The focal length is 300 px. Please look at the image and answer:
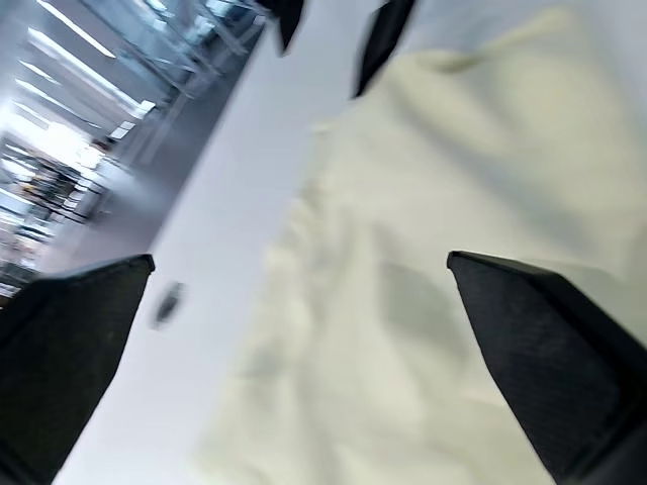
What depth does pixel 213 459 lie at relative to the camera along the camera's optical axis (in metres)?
0.23

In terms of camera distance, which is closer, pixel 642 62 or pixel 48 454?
pixel 48 454

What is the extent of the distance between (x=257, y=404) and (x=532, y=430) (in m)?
0.20

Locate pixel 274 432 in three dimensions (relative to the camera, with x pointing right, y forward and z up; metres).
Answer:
(-0.032, 0.204, -0.117)

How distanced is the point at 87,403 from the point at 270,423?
165 mm

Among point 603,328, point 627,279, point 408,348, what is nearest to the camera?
point 603,328

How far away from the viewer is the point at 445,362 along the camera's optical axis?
0.510 ft

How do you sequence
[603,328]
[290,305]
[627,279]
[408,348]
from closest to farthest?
[603,328]
[627,279]
[408,348]
[290,305]

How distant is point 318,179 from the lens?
331 mm

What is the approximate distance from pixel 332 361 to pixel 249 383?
0.08m

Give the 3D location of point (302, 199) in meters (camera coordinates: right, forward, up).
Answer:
(-0.021, 0.333, 0.062)

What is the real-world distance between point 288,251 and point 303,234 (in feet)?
0.07

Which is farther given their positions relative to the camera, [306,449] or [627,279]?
[306,449]

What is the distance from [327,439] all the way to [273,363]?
76 mm

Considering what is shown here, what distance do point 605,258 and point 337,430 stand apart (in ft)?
0.52

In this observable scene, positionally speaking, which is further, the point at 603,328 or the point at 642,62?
the point at 642,62

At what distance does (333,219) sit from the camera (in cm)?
27.8

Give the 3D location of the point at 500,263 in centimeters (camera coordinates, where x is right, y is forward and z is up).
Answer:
(4.4, 7.5, -0.2)

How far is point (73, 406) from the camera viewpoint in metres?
0.06

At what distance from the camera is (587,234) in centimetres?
14.2

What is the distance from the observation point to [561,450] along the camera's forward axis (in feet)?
0.18

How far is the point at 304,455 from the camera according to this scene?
0.593 feet

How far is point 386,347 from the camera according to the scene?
181 millimetres
